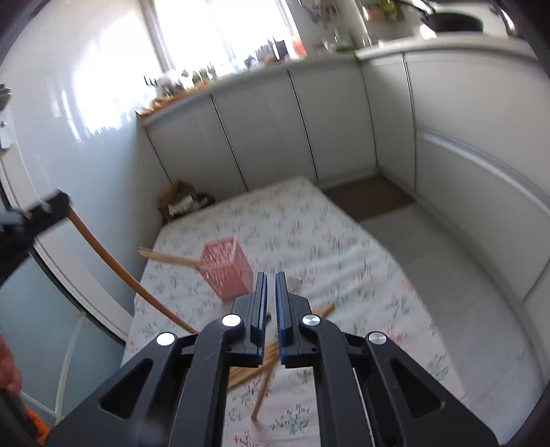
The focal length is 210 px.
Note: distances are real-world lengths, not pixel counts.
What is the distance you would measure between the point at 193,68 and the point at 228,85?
2.387 feet

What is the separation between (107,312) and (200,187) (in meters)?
0.883

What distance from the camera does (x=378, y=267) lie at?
13.67 inches

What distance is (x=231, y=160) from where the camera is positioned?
1060 millimetres

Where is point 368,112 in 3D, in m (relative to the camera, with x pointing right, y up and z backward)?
(0.539, 0.640, -0.960)

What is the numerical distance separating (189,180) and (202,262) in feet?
2.865

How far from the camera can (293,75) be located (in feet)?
2.760

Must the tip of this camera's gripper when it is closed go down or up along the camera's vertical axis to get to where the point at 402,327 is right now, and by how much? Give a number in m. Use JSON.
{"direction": "down", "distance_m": 0.110}

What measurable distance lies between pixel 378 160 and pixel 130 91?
1471 mm

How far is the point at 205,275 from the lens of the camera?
0.364 meters

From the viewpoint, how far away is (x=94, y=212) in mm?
501

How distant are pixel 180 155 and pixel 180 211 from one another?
1.197 ft

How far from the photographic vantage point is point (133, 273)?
24.57 inches

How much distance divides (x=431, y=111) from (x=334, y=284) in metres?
0.720

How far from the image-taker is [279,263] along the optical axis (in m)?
0.447

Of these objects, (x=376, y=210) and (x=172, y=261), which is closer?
(x=172, y=261)

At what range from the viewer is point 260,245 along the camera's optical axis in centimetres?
51.2

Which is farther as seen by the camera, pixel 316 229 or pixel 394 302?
pixel 316 229

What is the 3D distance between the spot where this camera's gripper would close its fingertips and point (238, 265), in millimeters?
251

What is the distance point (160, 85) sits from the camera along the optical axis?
1.132 meters

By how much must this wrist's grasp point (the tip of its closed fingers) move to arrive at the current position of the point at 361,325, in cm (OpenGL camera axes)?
(13.5, -11.1, -14.6)

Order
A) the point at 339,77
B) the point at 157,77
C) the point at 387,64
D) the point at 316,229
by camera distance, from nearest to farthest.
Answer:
the point at 316,229
the point at 387,64
the point at 339,77
the point at 157,77

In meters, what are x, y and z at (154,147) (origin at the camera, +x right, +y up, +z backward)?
(-0.631, 0.434, -0.960)

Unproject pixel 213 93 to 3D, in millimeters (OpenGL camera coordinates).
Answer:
(-280, 652, -856)

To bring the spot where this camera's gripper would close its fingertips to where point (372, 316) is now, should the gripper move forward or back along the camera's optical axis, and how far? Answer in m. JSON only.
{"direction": "forward", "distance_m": 0.150}

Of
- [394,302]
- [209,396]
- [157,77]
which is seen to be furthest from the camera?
[157,77]

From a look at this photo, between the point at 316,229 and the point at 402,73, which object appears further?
the point at 402,73
